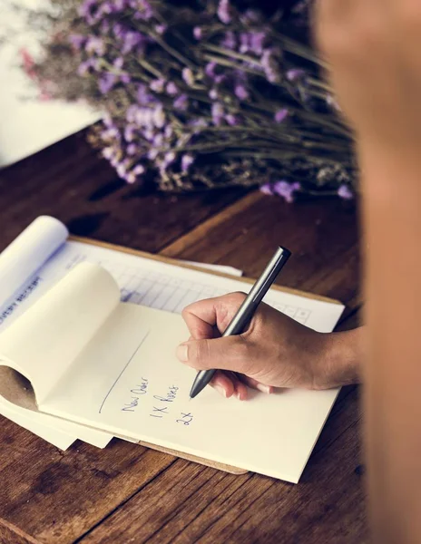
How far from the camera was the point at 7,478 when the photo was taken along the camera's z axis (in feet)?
2.59

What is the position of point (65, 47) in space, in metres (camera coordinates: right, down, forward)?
(-0.35, -0.54, 1.72)

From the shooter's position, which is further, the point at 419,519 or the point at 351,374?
the point at 351,374

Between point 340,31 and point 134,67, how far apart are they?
3.62 ft

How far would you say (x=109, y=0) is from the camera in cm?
131

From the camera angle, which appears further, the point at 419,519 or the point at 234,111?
the point at 234,111

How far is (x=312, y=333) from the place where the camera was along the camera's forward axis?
32.4 inches

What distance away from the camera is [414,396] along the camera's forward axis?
1.06 feet

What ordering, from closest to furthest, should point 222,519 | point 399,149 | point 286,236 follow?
point 399,149 < point 222,519 < point 286,236

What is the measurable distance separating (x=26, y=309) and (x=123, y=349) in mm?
176

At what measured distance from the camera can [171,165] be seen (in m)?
1.35

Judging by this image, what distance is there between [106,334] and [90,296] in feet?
0.18

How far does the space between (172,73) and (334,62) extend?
1.12 metres

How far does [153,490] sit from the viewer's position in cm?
75

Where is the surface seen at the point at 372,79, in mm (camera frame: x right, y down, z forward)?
(65, -78, 288)

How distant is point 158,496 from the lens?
0.74 metres

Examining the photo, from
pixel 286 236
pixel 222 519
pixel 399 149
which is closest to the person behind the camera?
pixel 399 149

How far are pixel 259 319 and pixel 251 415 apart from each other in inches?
4.2

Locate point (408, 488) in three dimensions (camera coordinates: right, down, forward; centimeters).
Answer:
(9, 10, 34)

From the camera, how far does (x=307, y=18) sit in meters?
1.40

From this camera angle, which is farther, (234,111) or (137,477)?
(234,111)

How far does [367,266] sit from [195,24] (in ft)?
3.72

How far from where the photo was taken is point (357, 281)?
1.05 meters
